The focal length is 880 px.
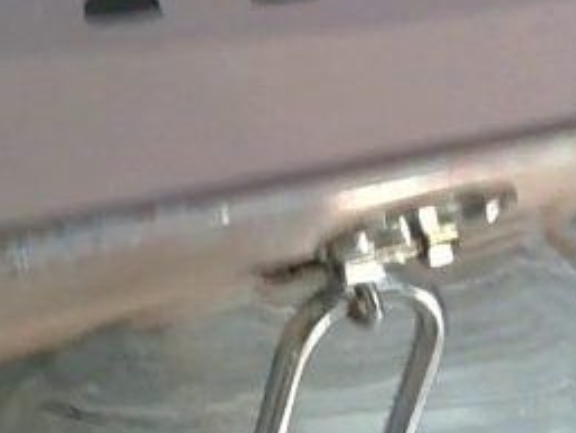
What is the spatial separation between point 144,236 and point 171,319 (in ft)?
0.289

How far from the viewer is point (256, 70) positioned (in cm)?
7.6

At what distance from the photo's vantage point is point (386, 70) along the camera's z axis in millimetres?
81

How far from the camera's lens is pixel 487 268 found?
182 mm

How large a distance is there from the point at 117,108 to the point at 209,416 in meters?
0.093

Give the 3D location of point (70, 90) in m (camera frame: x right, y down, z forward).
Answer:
(-0.017, -0.010, 0.070)

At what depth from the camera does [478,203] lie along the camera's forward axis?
84mm

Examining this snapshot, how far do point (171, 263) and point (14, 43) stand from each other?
21mm

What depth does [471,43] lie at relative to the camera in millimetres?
85

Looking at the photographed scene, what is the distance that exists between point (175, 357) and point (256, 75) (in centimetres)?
8.8

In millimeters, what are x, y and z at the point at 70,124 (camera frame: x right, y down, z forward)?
(-17, -7, 69)

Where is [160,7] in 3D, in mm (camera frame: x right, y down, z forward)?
(-11, -17, 75)

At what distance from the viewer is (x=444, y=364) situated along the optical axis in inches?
6.81

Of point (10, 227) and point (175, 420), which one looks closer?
point (10, 227)

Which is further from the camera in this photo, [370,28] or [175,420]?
[175,420]

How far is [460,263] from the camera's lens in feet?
0.592

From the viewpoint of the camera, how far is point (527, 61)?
0.087 metres

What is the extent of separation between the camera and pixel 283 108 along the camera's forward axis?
0.076 m
